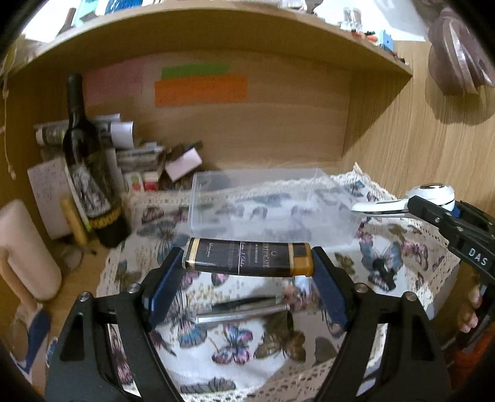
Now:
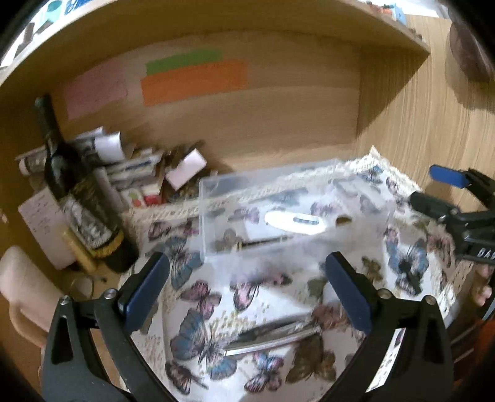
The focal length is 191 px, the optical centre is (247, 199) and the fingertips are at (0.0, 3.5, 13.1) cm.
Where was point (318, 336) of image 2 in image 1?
[286, 313]
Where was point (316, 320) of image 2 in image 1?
[286, 299]
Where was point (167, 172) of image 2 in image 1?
[167, 164]
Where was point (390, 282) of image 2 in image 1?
[362, 277]
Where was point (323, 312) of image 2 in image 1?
[293, 293]
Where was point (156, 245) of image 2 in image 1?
[148, 226]
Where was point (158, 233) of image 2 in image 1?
[151, 217]
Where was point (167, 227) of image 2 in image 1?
[160, 212]
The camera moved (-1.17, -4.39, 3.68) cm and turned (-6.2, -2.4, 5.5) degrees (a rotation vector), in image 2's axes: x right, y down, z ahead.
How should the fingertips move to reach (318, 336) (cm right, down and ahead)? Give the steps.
Match in image 1: (286, 313)
Lens distortion: too large to triangulate
Estimated depth ≈ 15.2 cm
Right of the camera ≈ 7.4 cm
Down from the camera ≈ 14.5 cm
From the fingertips = (right, down, depth) − fingertips = (7.4, 14.5, 15.2) − (0.0, 3.5, 13.1) = (7.4, 11.0, 2.1) cm
Would the fingertips close on that exact spot? no
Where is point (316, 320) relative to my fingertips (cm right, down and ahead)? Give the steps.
Match in image 1: (286, 299)
Lens distortion: too large to triangulate
Estimated depth ≈ 17.4 cm
Right of the camera ≈ 7.8 cm
Down from the camera ≈ 13.7 cm
From the fingertips = (right, down, depth) − fingertips = (7.8, 13.7, 17.4) − (0.0, 3.5, 13.1) = (7.8, 10.2, 4.3) cm
Would the fingertips close on that exact spot? no
